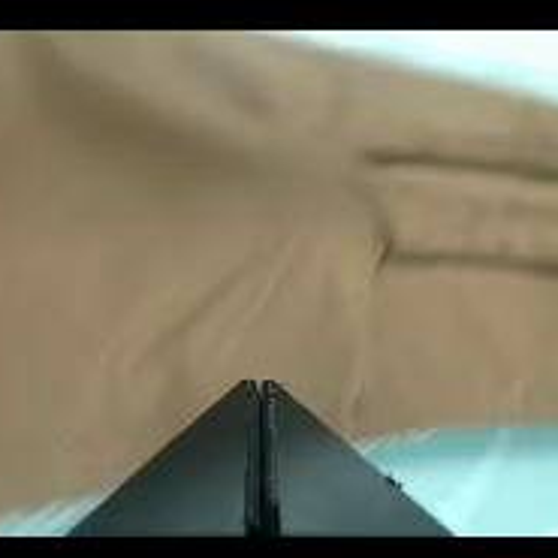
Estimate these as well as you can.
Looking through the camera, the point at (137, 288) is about 272 millimeters away.
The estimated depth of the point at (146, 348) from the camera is 274 millimeters.
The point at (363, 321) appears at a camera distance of 324 millimeters.
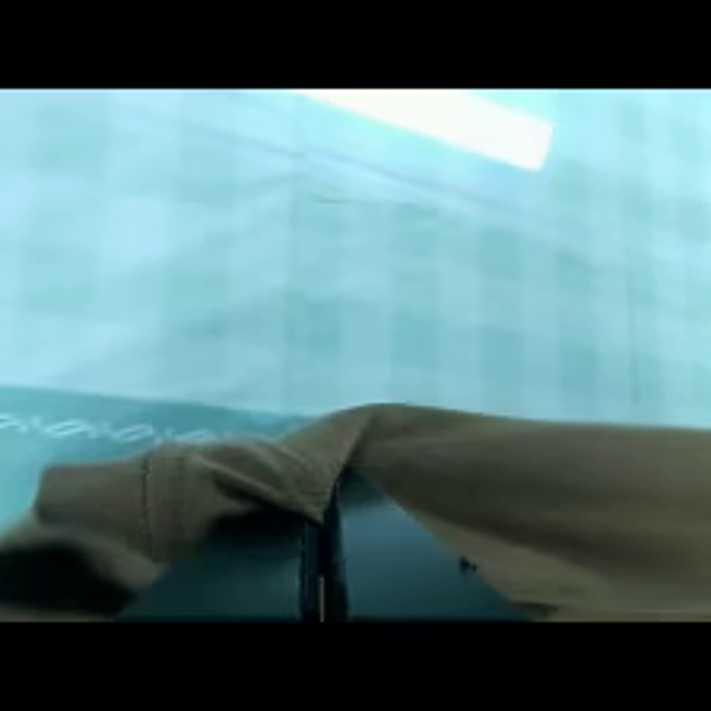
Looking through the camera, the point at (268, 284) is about 472 millimeters away.
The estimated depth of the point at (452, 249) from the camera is 549 millimeters.
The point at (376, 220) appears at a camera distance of 522 millimeters.
